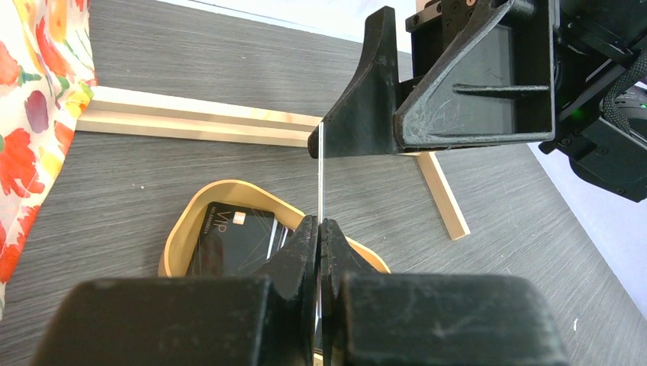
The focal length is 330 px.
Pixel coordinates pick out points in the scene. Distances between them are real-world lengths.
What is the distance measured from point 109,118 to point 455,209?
1.304 ft

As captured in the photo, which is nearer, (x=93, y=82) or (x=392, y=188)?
(x=93, y=82)

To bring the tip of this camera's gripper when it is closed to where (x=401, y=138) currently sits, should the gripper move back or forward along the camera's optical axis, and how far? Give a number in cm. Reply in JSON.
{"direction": "back", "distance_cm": 2.2}

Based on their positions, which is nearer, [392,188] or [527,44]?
[527,44]

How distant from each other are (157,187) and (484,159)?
558 millimetres

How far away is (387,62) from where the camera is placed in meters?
0.21

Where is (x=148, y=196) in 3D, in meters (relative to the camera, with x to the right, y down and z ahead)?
(-0.138, 0.009, 0.259)

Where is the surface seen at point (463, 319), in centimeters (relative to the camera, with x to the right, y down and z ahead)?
(1.4, 1.3, 3.2)

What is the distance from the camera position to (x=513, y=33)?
0.16m

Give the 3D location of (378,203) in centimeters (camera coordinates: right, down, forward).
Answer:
(6.6, 2.2, 39.6)

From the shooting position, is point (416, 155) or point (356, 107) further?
point (416, 155)

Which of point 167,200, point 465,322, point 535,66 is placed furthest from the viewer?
point 167,200

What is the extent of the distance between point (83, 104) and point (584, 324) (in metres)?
0.70

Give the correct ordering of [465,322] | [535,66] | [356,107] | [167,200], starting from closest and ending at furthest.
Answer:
[465,322]
[535,66]
[356,107]
[167,200]

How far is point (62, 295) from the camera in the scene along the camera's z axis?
0.664ft

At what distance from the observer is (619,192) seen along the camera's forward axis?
23.1 cm

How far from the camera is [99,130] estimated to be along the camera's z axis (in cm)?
25.4

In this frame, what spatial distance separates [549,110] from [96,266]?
27.8cm

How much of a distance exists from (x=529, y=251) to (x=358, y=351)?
610mm

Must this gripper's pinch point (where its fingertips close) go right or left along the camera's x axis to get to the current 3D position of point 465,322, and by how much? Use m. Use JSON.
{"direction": "right", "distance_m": 0.016}

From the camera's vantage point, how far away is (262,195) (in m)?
0.27

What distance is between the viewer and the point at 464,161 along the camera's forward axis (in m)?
0.56

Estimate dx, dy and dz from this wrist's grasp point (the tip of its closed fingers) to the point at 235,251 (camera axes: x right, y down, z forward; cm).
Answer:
(-6.4, 3.2, 10.0)

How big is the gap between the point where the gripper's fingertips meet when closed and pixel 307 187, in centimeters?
20.1

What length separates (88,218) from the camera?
23.0cm

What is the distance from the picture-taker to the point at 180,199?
0.27 m

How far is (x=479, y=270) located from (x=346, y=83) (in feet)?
1.05
